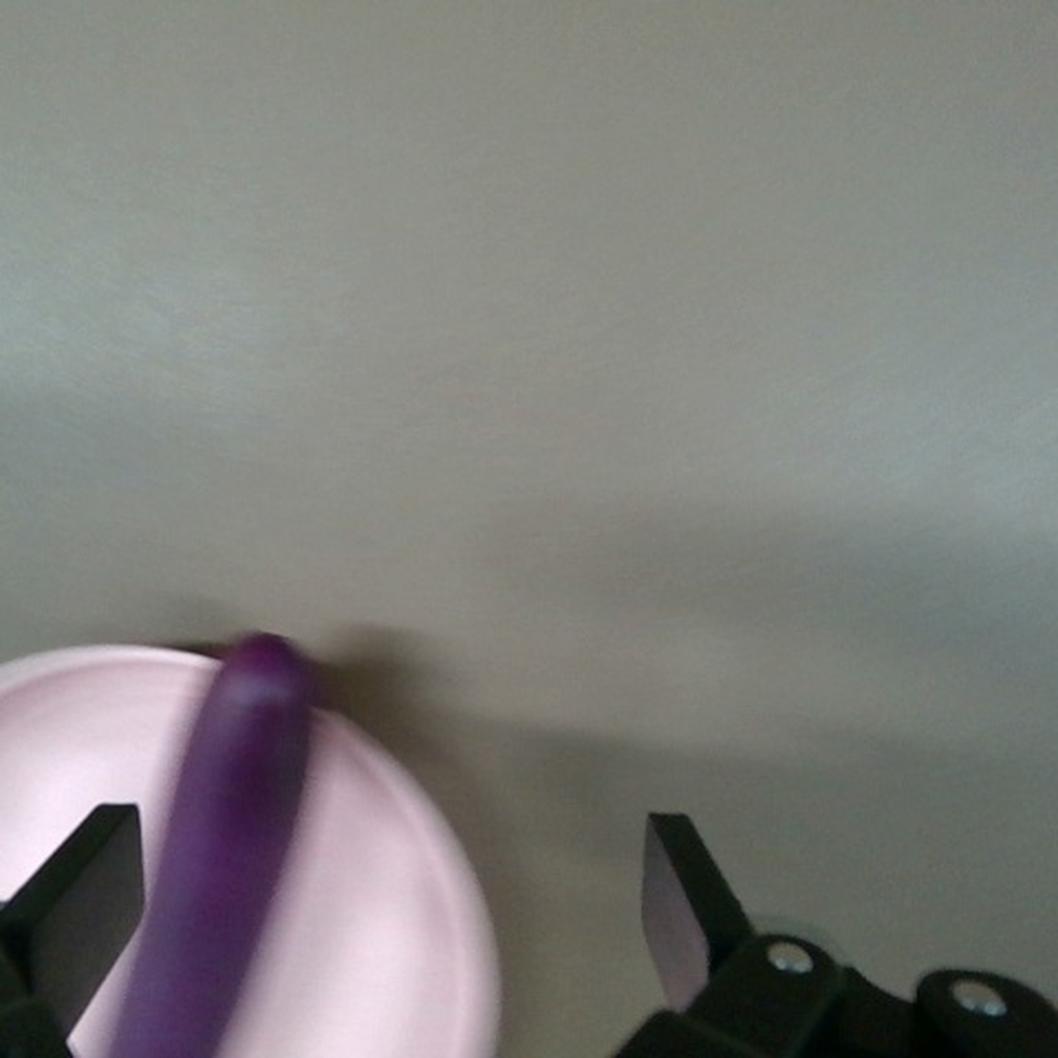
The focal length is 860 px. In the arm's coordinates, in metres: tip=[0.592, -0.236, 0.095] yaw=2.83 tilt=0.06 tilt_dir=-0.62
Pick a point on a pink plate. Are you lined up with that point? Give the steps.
Pink plate: pixel (375, 968)
Spot straight below the gripper: (432, 720)
Gap right in the picture ≈ -0.019 m
Gap up in the picture ≈ -0.075 m
Picture right, in the arm's axes = (cos(yaw), sin(yaw)) = (cos(2.83), sin(2.83)) = (-0.952, 0.307)
Picture up, in the arm's axes = (-sin(yaw), cos(yaw)) = (-0.307, -0.952)
Move = gap right * picture right + gap up * picture up = -0.019 * (-0.952, 0.307) + (-0.075) * (-0.307, -0.952) = (0.041, 0.066) m
Target = tip + move = (0.592, -0.236) + (0.041, 0.066) = (0.633, -0.170) m
Distance to move = sqrt(0.041^2 + 0.066^2) = 0.078 m
Lined up (within 0.02 m)? 0.078 >= 0.02, so no
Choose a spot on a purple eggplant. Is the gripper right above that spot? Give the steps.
Purple eggplant: pixel (236, 794)
Spot straight below the gripper: (432, 720)
Gap right in the picture ≈ -0.043 m
Gap up in the picture ≈ -0.002 m
Picture right, in the arm's axes = (cos(yaw), sin(yaw)) = (cos(2.83), sin(2.83)) = (-0.952, 0.307)
Picture up, in the arm's axes = (-sin(yaw), cos(yaw)) = (-0.307, -0.952)
Move = gap right * picture right + gap up * picture up = -0.043 * (-0.952, 0.307) + (-0.002) * (-0.307, -0.952) = (0.042, -0.011) m
Target = tip + move = (0.592, -0.236) + (0.042, -0.011) = (0.634, -0.247) m
Distance to move = sqrt(0.042^2 + (-0.011)^2) = 0.043 m
Lined up (within 0.02 m)? 0.043 >= 0.02, so no
